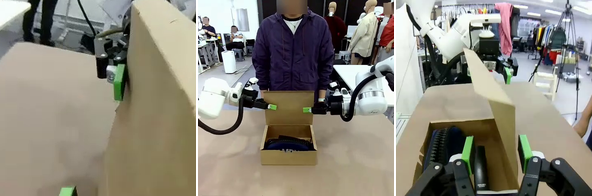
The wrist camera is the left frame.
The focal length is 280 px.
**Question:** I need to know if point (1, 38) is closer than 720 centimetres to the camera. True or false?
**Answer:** true

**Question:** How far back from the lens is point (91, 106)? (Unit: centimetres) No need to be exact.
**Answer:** 57 centimetres

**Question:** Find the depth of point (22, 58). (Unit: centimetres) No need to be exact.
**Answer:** 70 centimetres

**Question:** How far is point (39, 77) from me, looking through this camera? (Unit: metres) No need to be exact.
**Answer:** 0.63 metres

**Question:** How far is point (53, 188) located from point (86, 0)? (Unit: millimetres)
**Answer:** 3474 millimetres

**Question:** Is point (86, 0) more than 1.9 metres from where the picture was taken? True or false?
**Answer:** true

